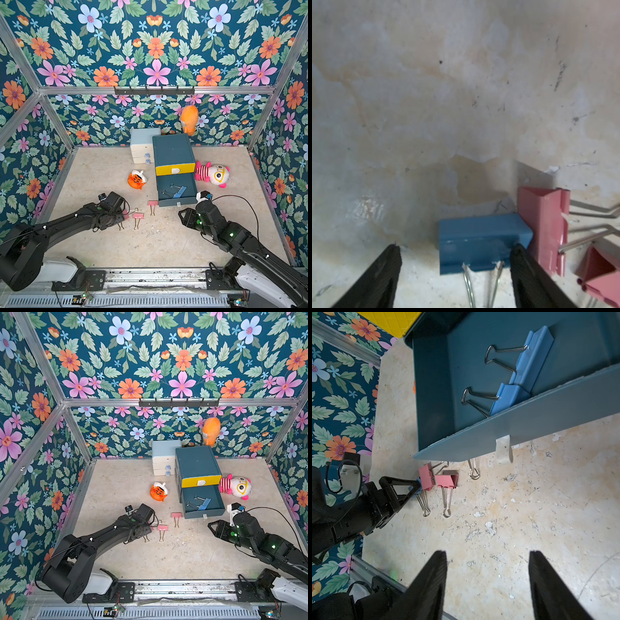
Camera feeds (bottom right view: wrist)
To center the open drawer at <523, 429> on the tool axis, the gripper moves three centimetres right and five centimetres up.
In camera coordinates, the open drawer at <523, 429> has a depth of fourteen centimetres.
